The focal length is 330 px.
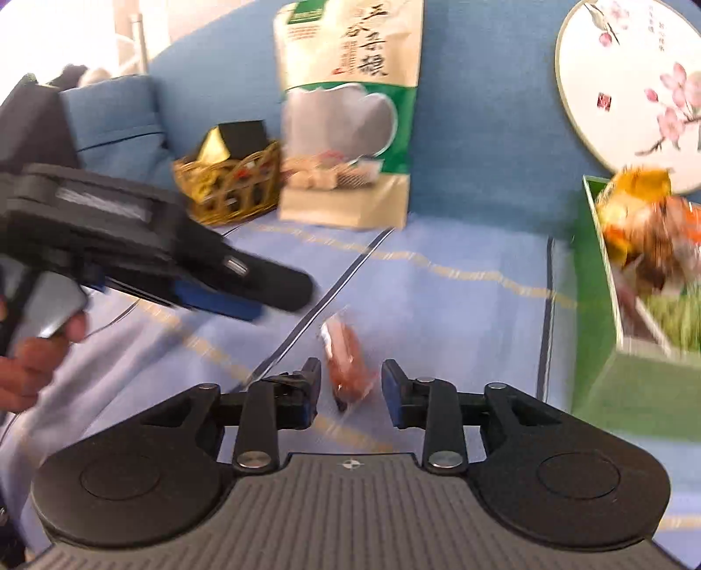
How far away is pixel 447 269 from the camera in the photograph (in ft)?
0.866

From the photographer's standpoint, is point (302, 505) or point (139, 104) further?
point (139, 104)

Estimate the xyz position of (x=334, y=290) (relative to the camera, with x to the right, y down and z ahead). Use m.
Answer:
(-0.016, 0.001, 0.258)

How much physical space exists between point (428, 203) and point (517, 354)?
0.734 feet

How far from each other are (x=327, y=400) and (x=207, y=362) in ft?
0.298

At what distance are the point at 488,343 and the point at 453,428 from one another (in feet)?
0.471

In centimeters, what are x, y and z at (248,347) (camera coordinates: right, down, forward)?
(-7.2, 4.0, 20.9)

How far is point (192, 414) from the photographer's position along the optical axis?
2.76 inches

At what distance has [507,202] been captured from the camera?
31.7 cm

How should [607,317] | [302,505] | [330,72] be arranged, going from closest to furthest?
[302,505] < [607,317] < [330,72]

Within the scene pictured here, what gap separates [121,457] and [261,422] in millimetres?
35

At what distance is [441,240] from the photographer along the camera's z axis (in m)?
0.303

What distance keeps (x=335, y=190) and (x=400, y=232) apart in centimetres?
8.2

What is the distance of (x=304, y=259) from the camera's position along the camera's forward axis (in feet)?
0.974

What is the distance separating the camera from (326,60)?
29.3cm

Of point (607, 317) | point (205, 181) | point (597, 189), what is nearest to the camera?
point (607, 317)

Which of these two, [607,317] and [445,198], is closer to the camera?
[607,317]

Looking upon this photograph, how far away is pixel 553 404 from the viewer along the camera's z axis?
15.3cm

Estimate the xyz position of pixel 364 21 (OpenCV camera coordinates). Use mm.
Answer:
(10, -288, 266)

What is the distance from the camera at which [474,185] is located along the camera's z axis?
329mm

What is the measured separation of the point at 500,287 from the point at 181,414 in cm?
23.2

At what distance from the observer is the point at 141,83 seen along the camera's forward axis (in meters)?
0.425
